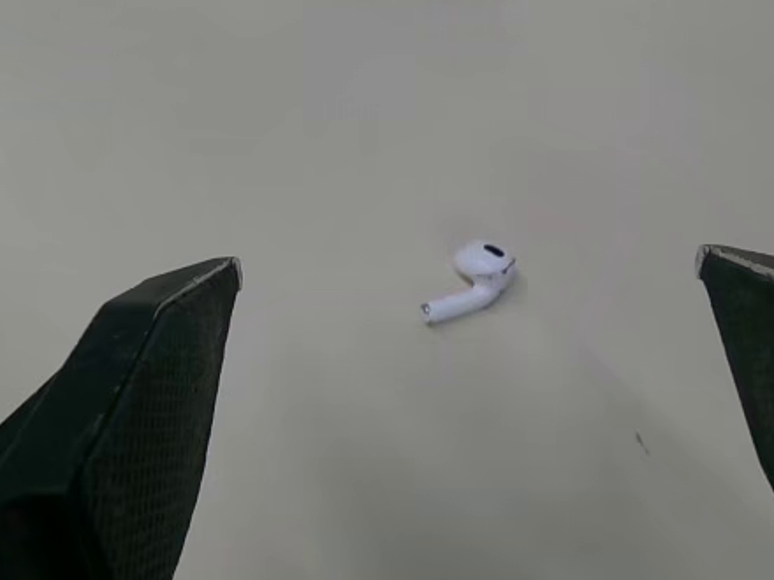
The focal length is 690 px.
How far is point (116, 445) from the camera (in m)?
0.062
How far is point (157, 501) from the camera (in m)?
0.070
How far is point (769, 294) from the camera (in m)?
0.083
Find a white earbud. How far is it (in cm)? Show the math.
Pixel: (482, 264)
Edges: (449, 318), (497, 247)
Size in pixels = √((497 - 449)² + (318 - 247)²) = 86 px
Real size ≈ 2.5 cm
Depth = focal length × real size / size in pixels = 690 × 2.5 / 86 = 20.1 cm
